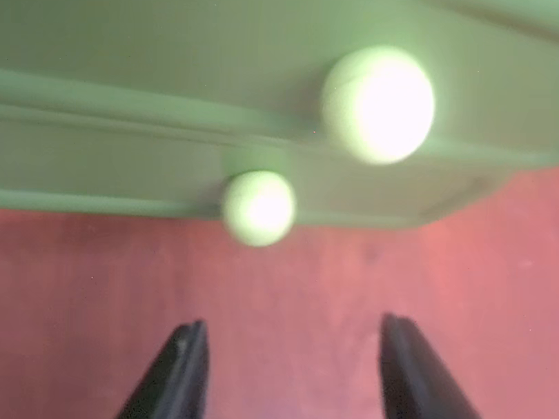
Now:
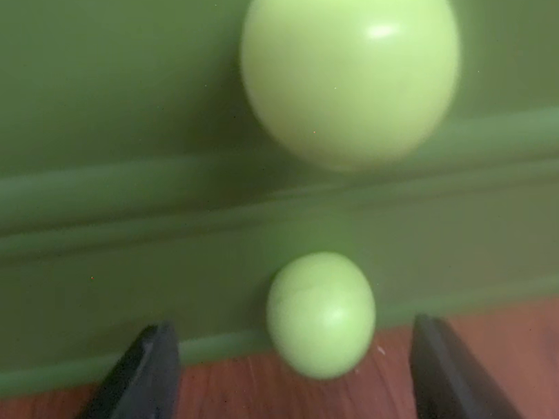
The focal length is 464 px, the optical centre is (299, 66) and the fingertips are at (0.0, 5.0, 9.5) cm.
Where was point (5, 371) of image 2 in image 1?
[11, 191]
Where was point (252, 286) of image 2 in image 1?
[214, 180]
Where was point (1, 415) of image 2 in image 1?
out of view
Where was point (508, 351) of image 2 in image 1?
[345, 253]
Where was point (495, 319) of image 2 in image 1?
[343, 233]
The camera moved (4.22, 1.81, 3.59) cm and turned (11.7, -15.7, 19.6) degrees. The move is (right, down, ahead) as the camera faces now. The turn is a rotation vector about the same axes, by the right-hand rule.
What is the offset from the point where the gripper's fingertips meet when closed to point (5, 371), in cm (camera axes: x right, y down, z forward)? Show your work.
In image 1: (11, 191)
Lens distortion: small
With the camera's turn undone = (11, 191) rotated by (-11.7, 15.7, -19.6) degrees = (216, 348)
Parallax in x = 216 - 5 = 211 px
Pixels from centre = 216 - 299 = -83 px
Depth = (focal length * move right - pixels from centre * move ahead) / parallax = (464 * 4.22 - (-83) * 3.59) / 211 = (1958.08 - (-297.97)) / 211 = 2256.05 / 211 = 10.7 cm
Right of the camera ≈ -6.8 cm
Down from the camera ≈ 6.6 cm
From the fingertips = (right, down, depth) - fingertips = (-6.8, 6.6, 10.7) - (0.0, 5.0, 9.5) = (-6.8, 1.6, 1.2) cm
Would closing now pinch that exact spot? no
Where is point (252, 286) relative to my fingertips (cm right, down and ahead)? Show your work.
In image 1: (214, 180)
Lens distortion: small
With the camera's turn undone = (214, 180) rotated by (-11.7, 15.7, -19.6) degrees = (402, 288)
Parallax in x = 402 - 252 = 150 px
Pixels from centre = 402 - 299 = 103 px
Depth = (focal length * move right - pixels from centre * move ahead) / parallax = (464 * 4.22 - 103 * 3.59) / 150 = (1958.08 - 369.77) / 150 = 1588.31 / 150 = 10.6 cm
Right of the camera ≈ -1.1 cm
Down from the camera ≈ 4.7 cm
From the fingertips = (right, down, depth) - fingertips = (-1.1, 4.7, 10.6) - (0.0, 5.0, 9.5) = (-1.1, -0.3, 1.1) cm
Would closing now pinch that exact spot? maybe
